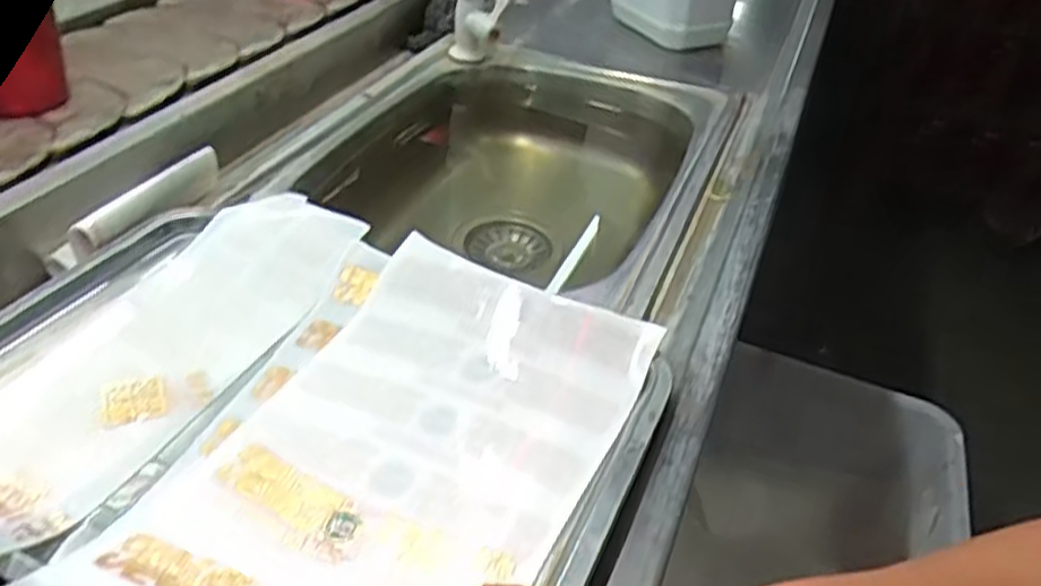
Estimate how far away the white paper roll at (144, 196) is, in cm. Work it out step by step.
Edge pixels: (72, 248), (218, 164)
Real span ≈ 12.3 cm
Apparent span = √((218 - 72)² + (248 - 164)²) = 168 px
Focal length ≈ 830 px
Depth = focal length × real span / apparent span = 830 × 12.3 / 168 = 60.8 cm
